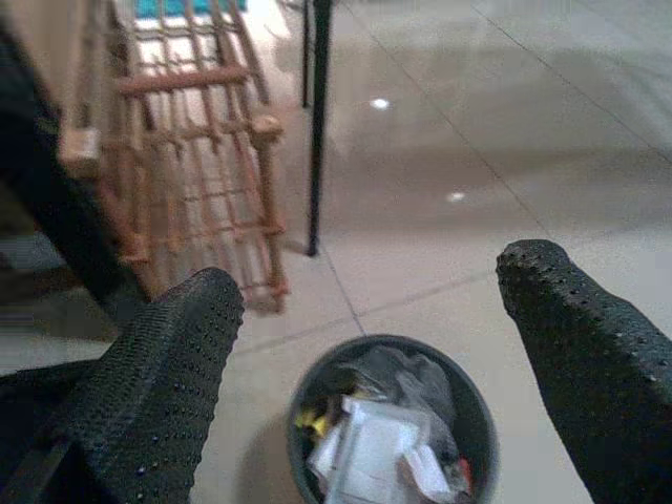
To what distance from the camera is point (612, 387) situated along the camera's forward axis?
0.210 ft

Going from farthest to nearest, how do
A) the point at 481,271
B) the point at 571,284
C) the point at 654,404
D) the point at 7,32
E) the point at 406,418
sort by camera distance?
the point at 481,271, the point at 406,418, the point at 7,32, the point at 571,284, the point at 654,404

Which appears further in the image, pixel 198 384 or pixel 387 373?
pixel 387 373

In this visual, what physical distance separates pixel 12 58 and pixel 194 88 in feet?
0.614

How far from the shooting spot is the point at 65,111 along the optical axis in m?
0.490

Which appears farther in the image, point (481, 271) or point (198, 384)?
point (481, 271)

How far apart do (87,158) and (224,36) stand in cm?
31.3

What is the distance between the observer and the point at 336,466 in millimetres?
554

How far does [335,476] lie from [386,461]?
2.83 inches

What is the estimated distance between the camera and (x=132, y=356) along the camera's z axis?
0.066m

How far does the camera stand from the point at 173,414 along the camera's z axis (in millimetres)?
66

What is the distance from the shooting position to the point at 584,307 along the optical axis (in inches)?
2.85

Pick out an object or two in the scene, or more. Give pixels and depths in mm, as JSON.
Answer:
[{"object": "bin", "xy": [391, 431], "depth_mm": 551}]

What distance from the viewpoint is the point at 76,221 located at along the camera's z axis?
543mm

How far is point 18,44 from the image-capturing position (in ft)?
1.388

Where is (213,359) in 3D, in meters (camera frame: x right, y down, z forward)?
(-0.026, 0.022, 0.089)

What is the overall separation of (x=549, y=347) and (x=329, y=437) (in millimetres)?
581

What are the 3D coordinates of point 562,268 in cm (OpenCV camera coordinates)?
(4.5, 0.3, 8.6)
